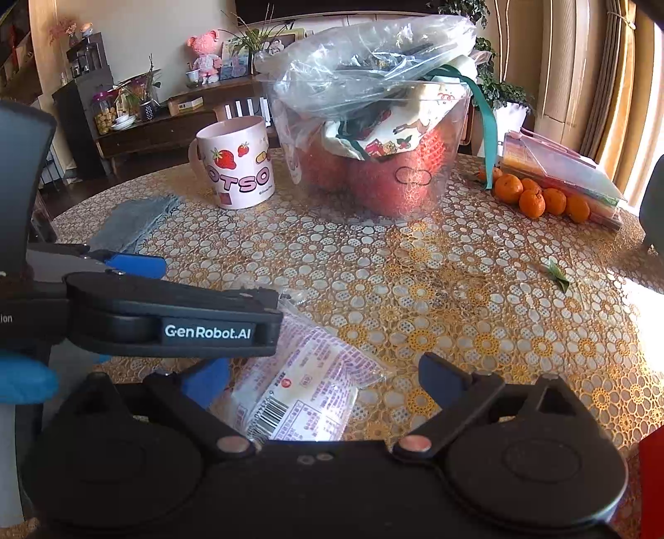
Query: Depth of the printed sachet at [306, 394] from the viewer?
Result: About 0.142 metres
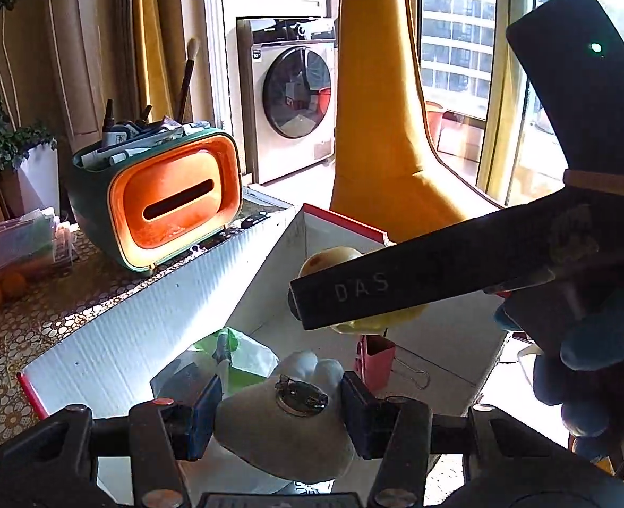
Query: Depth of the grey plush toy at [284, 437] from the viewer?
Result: About 0.114 metres
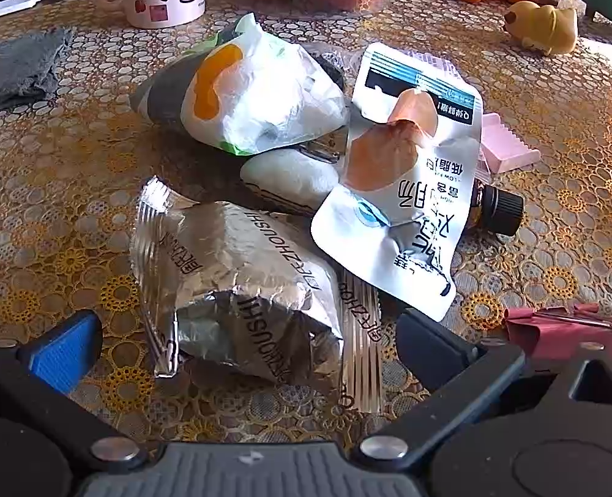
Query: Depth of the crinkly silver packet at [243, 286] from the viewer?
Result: About 0.135 metres
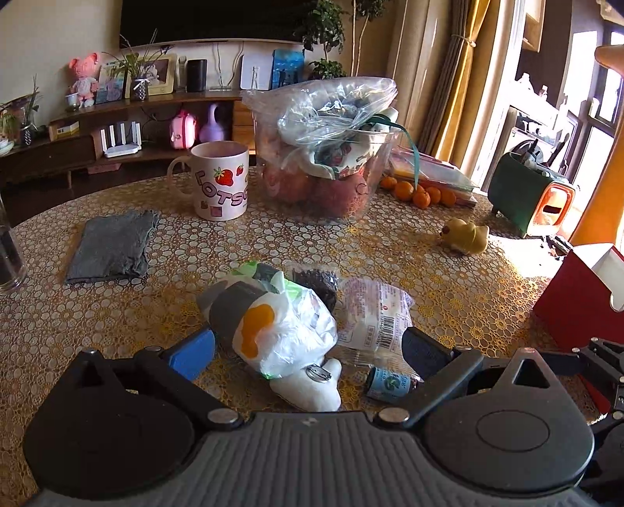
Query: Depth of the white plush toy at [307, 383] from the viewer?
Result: About 0.193 metres
